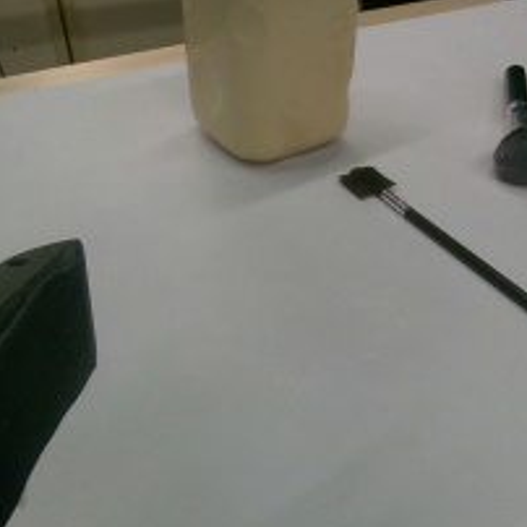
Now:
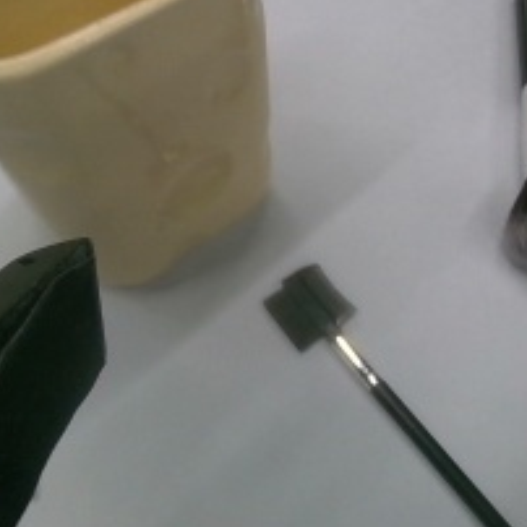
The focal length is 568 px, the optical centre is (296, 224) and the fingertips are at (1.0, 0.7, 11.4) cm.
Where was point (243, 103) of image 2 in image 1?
[341, 42]
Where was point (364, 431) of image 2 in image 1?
[400, 236]
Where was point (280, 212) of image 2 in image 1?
[348, 150]
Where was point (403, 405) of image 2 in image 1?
[426, 220]
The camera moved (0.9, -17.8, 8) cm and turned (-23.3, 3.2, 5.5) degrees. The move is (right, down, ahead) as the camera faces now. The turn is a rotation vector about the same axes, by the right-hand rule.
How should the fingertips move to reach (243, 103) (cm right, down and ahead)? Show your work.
Same point in image 1: (341, 42)
Lens distortion: small
With the camera's turn undone = (341, 42) rotated by (23.3, -3.2, -5.5) degrees = (281, -273)
Shift in y = -273 − 103 = -376 px
Pixels from centre = -273 − 224 = -497 px
Depth = (focal length × move down − pixels from centre × move ahead) ÷ shift = (568 × (-17.8) − (-497) × 8) ÷ (-376) = (-10110.4 − (-3976)) ÷ (-376) = -6134.4 ÷ (-376) = 16.3 cm
Right of the camera = (x − centre x) × depth ÷ focal length = (243 − 296) × 16.3 ÷ 568 = -1.5 cm
Down from the camera = (y − centre y) × depth ÷ focal length = (103 − 224) × 16.3 ÷ 568 = -3.5 cm
From the fingertips = (right, down, depth) − fingertips = (-1.5, -3.5, 16.3) − (1.0, 0.7, 11.4) = (-2.5, -4.2, 4.9) cm
Between the fingers? no
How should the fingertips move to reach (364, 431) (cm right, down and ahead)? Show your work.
Same point in image 1: (400, 236)
Lens distortion: small
With the camera's turn undone = (400, 236) rotated by (23.3, -3.2, -5.5) degrees = (363, -15)
Shift in y = -15 − 431 = -446 px
Pixels from centre = -15 − 224 = -239 px
Depth = (focal length × move down − pixels from centre × move ahead) ÷ shift = (568 × (-17.8) − (-239) × 8) ÷ (-446) = (-10110.4 − (-1912)) ÷ (-446) = -8198.4 ÷ (-446) = 18.4 cm
Right of the camera = (x − centre x) × depth ÷ focal length = (364 − 296) × 18.4 ÷ 568 = 2.2 cm
Down from the camera = (y − centre y) × depth ÷ focal length = (431 − 224) × 18.4 ÷ 568 = 6.7 cm
From the fingertips = (right, down, depth) − fingertips = (2.2, 6.7, 18.4) − (1.0, 0.7, 11.4) = (1.2, 6.0, 7.0) cm
Between the fingers? no
